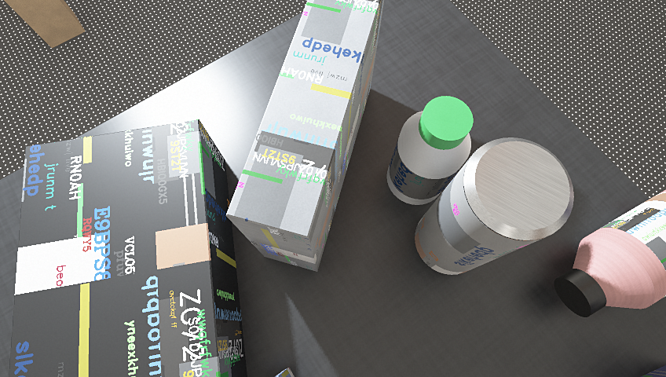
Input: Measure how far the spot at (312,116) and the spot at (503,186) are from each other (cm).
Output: 10.2 cm
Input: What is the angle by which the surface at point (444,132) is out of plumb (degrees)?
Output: 90°
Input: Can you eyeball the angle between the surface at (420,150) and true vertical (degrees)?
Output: 28°
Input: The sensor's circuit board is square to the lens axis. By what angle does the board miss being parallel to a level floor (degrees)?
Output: 19°
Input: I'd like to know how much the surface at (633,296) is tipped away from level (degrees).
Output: 53°
